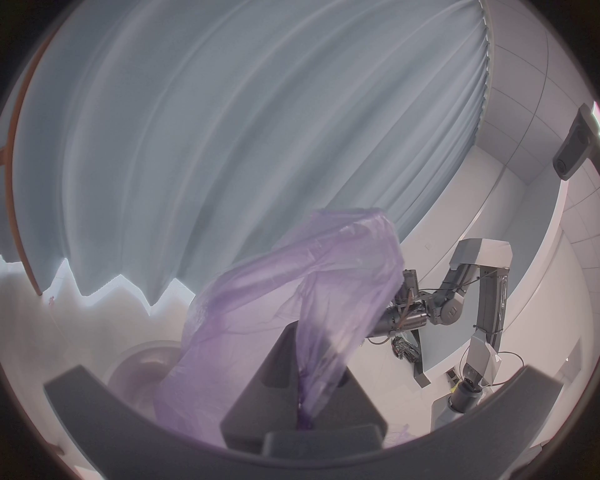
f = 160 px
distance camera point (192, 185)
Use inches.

11.1 in

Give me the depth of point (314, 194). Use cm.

48.2 cm

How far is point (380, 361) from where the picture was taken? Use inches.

33.5 in

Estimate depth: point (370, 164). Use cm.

56.1 cm

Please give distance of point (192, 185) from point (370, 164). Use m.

0.591 m

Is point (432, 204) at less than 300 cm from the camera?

yes

